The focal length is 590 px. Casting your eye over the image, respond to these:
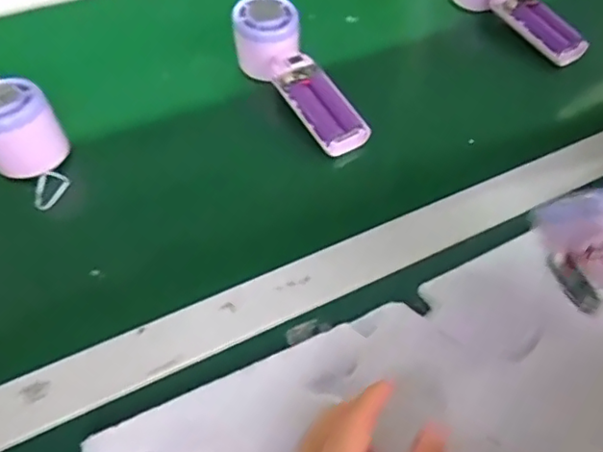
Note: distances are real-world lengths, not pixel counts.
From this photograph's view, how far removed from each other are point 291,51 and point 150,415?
327 mm

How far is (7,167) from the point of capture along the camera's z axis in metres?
0.480

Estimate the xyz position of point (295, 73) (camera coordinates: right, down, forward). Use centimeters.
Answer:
(-0.3, -13.0, 52.0)

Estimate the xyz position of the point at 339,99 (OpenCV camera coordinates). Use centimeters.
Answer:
(3.3, -10.7, 50.9)

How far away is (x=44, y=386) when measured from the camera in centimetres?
38.6

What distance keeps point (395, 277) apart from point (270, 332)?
9.5 cm

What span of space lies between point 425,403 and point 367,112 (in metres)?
0.371

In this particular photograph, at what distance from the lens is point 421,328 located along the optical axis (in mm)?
375

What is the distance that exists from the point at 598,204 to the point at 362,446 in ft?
0.650

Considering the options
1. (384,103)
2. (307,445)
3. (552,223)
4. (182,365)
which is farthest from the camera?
(384,103)

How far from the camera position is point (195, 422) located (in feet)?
1.127

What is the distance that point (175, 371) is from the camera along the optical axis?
0.387 m

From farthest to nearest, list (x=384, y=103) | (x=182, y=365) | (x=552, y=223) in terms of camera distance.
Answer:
(x=384, y=103), (x=182, y=365), (x=552, y=223)

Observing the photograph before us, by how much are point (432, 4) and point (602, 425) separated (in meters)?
0.573

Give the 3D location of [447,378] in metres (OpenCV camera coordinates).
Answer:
(0.091, 0.095, 0.357)

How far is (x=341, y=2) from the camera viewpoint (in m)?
0.671

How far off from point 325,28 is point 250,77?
0.458 feet

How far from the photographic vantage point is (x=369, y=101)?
0.635m

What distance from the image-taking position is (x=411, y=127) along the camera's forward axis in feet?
2.140

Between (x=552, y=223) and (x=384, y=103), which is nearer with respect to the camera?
(x=552, y=223)

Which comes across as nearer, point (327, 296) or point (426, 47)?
point (327, 296)

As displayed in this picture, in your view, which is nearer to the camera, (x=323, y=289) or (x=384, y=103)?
(x=323, y=289)

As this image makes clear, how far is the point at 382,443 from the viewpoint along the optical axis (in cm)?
33.6
